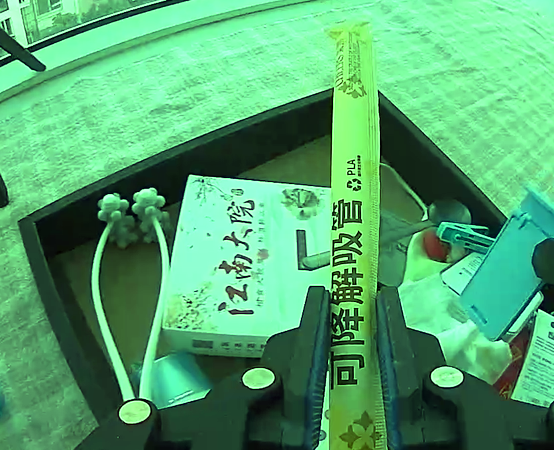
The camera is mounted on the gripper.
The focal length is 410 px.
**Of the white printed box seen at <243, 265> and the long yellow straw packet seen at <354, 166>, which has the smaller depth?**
the long yellow straw packet

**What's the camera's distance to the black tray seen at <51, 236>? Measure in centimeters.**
26.0 cm

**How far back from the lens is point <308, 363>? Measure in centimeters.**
8.6 cm

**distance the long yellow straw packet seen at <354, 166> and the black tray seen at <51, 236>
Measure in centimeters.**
23.2 cm

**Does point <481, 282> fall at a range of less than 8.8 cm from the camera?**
no

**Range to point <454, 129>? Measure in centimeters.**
41.3 cm

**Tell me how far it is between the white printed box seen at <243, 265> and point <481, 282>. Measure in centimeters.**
13.7 cm

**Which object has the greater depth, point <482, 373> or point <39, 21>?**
point <39, 21>

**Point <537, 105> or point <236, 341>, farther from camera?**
point <537, 105>

